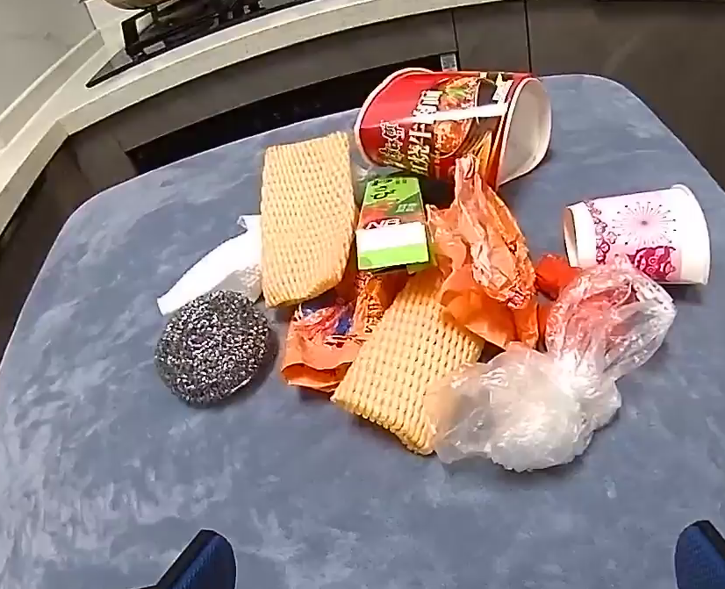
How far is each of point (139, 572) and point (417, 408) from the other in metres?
0.19

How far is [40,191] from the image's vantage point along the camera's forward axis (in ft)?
2.42

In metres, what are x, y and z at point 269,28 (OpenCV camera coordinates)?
(-0.154, -0.409, 0.753)

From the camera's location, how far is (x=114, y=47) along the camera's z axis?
1.10 metres

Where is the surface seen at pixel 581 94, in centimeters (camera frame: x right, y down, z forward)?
(22.5, -22.3, 52.0)

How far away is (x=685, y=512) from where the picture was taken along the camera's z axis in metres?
0.22

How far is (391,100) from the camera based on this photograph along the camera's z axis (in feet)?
1.24

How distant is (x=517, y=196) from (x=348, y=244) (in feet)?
0.51

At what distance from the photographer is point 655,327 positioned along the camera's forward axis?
25.4 cm

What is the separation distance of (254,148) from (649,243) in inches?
16.89

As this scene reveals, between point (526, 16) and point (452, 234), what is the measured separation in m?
0.66

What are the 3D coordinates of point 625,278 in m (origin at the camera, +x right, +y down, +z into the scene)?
(0.141, -0.012, 0.268)

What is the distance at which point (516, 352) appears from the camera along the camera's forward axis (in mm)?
248

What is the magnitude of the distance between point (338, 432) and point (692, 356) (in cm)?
21.5

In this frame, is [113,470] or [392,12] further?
[392,12]

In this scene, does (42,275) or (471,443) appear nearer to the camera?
(471,443)

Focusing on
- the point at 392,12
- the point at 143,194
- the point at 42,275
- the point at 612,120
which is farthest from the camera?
the point at 392,12

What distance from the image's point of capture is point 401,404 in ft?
0.88

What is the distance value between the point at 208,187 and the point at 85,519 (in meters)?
0.35

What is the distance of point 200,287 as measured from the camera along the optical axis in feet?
1.23

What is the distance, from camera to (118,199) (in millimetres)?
596

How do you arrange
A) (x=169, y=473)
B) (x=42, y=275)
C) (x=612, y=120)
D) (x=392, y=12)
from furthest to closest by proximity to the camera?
(x=392, y=12), (x=42, y=275), (x=612, y=120), (x=169, y=473)

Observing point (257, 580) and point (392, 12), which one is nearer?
point (257, 580)
